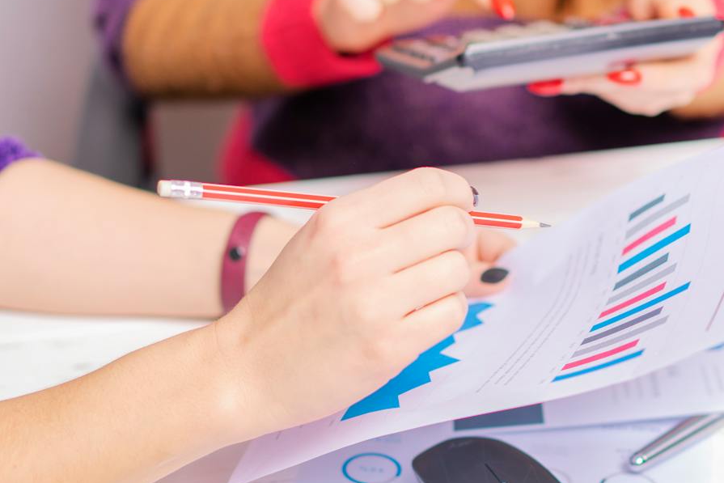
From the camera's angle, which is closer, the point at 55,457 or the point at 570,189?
the point at 55,457

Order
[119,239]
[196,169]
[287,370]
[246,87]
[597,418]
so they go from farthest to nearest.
[196,169], [246,87], [119,239], [597,418], [287,370]

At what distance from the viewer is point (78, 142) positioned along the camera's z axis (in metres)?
1.23

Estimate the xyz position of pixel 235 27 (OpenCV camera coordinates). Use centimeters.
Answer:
(-12, -20, 117)

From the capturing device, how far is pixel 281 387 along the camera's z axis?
23.5 inches

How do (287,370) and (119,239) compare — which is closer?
(287,370)

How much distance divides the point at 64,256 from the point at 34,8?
116 centimetres

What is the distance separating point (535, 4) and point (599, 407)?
2.23ft

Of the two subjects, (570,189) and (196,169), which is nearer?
(570,189)

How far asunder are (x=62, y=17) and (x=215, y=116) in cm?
30

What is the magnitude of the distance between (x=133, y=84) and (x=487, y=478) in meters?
0.76

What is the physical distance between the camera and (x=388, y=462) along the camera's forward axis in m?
0.70

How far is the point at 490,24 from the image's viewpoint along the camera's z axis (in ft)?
4.04

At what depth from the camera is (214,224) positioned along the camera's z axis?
2.92ft

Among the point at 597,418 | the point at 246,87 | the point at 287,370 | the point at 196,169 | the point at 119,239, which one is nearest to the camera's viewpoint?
the point at 287,370

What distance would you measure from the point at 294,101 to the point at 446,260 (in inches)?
28.8

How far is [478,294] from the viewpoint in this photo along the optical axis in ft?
2.59

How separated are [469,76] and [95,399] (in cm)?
37

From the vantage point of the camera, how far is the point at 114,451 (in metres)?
0.60

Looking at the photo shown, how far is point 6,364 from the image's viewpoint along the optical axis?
845mm

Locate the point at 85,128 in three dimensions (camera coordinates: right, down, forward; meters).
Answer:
(-0.27, -0.11, 1.25)

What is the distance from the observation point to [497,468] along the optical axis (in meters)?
0.65

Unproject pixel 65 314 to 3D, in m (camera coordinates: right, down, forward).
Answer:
(-0.21, 0.05, 0.91)
